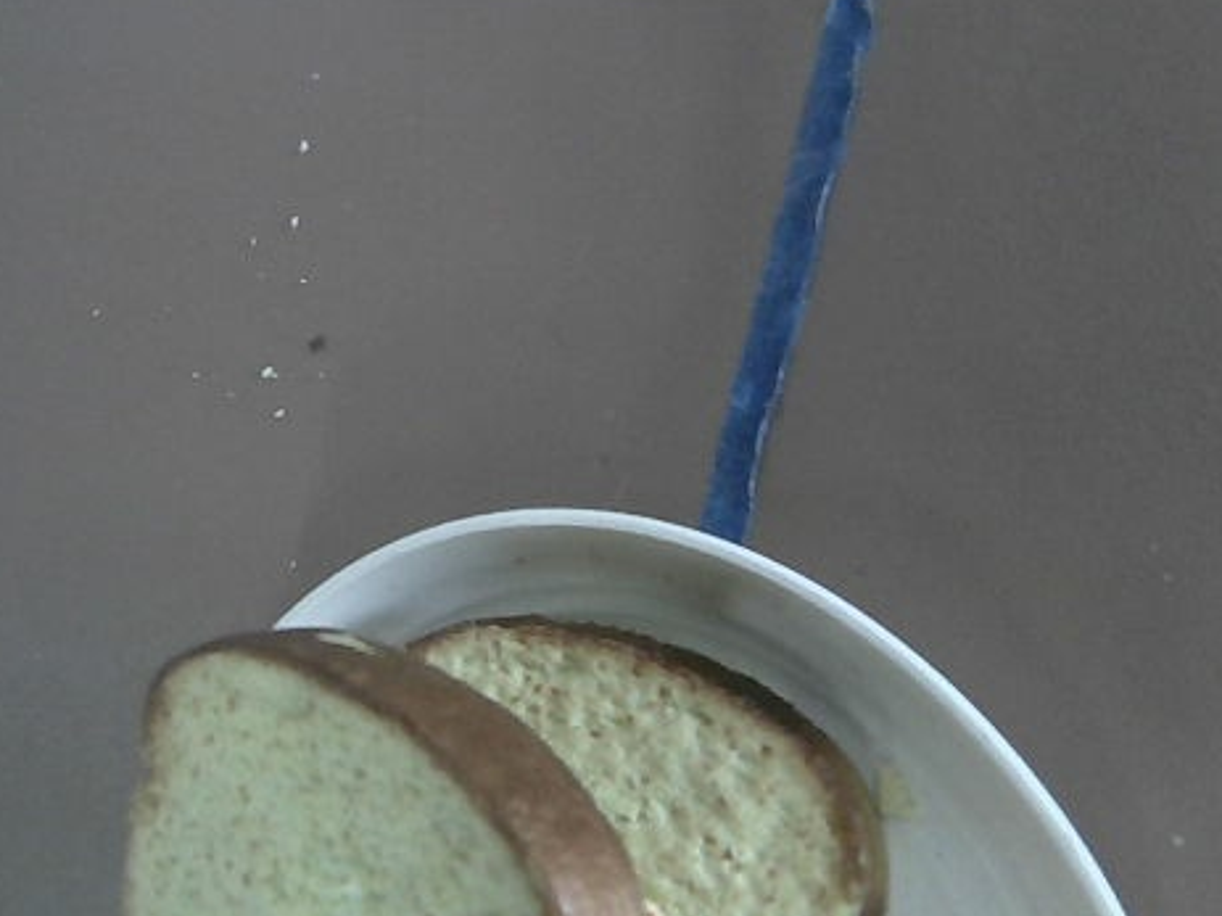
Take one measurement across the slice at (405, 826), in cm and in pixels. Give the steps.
True size ≈ 6.7 cm
Edge pixels: (133, 826), (608, 826)
Size in the image = 608 - 133 = 475 px
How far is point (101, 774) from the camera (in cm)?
31.6
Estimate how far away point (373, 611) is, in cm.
24.2
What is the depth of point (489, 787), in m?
0.150
